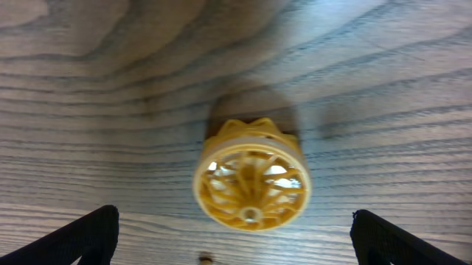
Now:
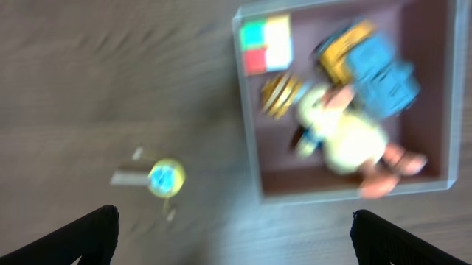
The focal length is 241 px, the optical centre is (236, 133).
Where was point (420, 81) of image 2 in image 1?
out of view
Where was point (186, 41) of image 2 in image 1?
[408, 54]
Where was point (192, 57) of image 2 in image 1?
[405, 102]
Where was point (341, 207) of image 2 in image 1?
out of view
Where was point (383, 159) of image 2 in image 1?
out of view
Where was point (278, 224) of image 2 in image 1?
out of view
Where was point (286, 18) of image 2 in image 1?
out of view
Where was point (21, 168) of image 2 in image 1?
out of view
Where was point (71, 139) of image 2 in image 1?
[58, 224]
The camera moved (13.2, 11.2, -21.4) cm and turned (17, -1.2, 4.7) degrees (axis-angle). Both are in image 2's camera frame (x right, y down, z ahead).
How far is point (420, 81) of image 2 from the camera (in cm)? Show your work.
In image 1: out of view, so can't triangulate
Depth by eye ≈ 25.6 cm
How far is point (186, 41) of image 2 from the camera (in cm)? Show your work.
In image 1: (408, 54)
Lens distortion: small
Corrected for the turn = (408, 54) rotated by (-17, 1.2, -4.7) degrees = (402, 114)
Shift in x = 402 − 186 = 216 px
Pixels from centre = 402 − 236 = 166 px
Depth = (focal length × move right − pixels from centre × move ahead) / shift = (241 × 13.2 − 166 × (-21.4)) / 216 = (3181.2 − (-3552.4)) / 216 = 6733.6 / 216 = 31.2 cm
